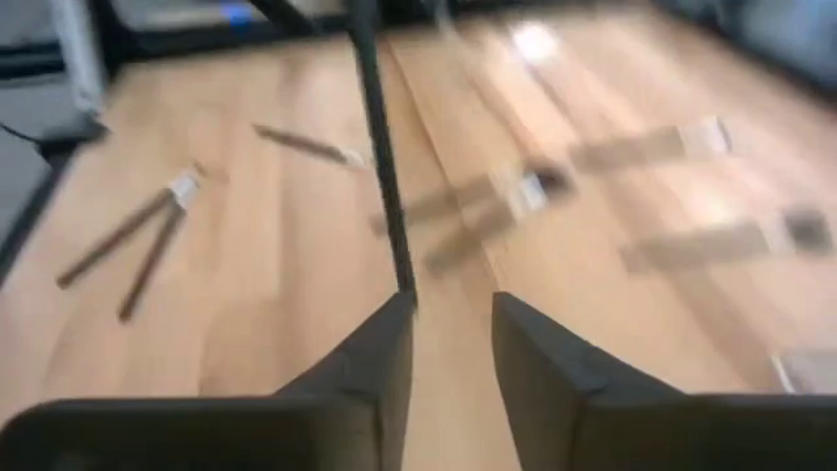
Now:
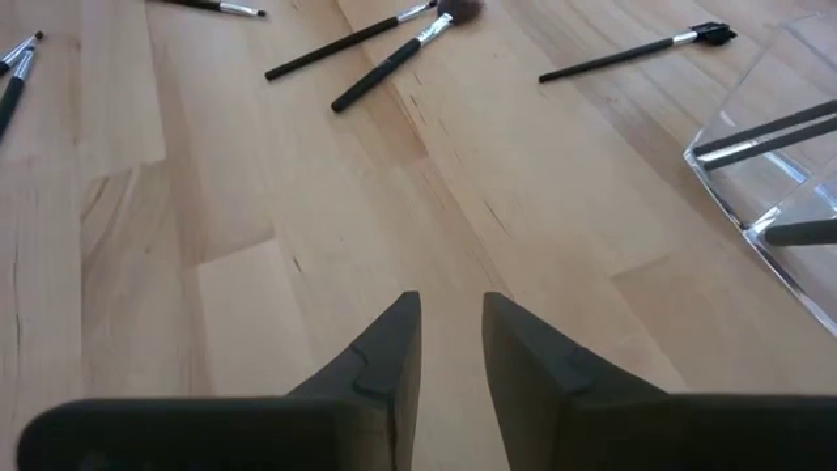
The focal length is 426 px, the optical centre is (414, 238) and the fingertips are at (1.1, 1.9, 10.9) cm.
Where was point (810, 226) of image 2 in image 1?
out of view
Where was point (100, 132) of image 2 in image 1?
[231, 264]
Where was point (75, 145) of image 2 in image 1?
[213, 273]
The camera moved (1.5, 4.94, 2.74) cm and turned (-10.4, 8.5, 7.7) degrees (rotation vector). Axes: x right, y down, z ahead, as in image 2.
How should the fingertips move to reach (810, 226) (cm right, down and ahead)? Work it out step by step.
Match in image 1: out of view, so can't triangulate
Estimated depth ~ 17.9 cm
Right of the camera ~ 16.9 cm
Down from the camera ~ -0.5 cm
Offset = (right, down, depth) - fingertips = (16.9, -0.5, 17.9) - (1.1, 1.9, 10.9) = (15.8, -2.4, 7.0) cm
Would closing now pinch that exact spot? no
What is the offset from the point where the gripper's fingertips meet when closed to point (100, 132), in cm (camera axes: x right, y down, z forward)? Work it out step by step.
Match in image 1: (231, 264)
Lens distortion: small
With the camera's turn undone = (231, 264) rotated by (10.4, -8.5, -7.7) degrees = (151, 216)
Disparity in y = 216 - 132 = 84 px
Pixels from centre = 216 - 238 = -22 px
Depth = (focal length * move down - pixels from centre * move ahead) / disparity = (426 * 4.94 - (-22) * 2.74) / 84 = (2104.44 - (-60.28)) / 84 = 2164.72 / 84 = 25.8 cm
Right of the camera ~ -19.3 cm
Down from the camera ~ -6.5 cm
Offset = (right, down, depth) - fingertips = (-19.3, -6.5, 25.8) - (1.1, 1.9, 10.9) = (-20.4, -8.4, 14.9) cm
Would closing now pinch that exact spot? no
